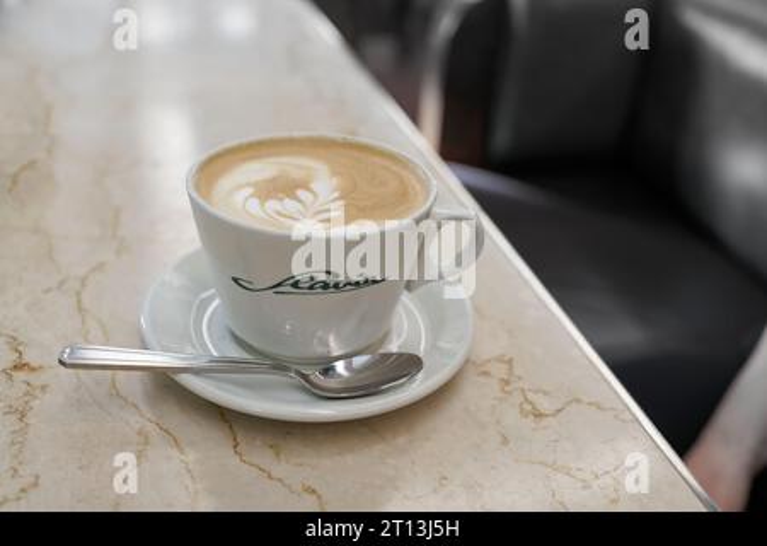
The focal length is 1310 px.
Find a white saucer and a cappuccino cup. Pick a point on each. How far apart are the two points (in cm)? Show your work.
White saucer: pixel (278, 396), depth ~ 54.0 cm
Cappuccino cup: pixel (309, 203), depth ~ 56.4 cm
Offset across the image ~ 8.1 cm
Depth offset = 56.4 - 54.0 = 2.4 cm
Straight-line distance = sqrt(offset across the image**2 + depth offset**2) = sqrt(8.1**2 + 2.4**2) = 8.4 cm
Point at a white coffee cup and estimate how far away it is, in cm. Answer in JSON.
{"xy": [271, 268], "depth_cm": 53.4}
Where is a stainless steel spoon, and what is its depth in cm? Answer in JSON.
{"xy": [314, 379], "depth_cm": 54.3}
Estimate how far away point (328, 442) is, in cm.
53.7
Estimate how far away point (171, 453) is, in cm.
52.5
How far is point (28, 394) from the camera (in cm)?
55.0
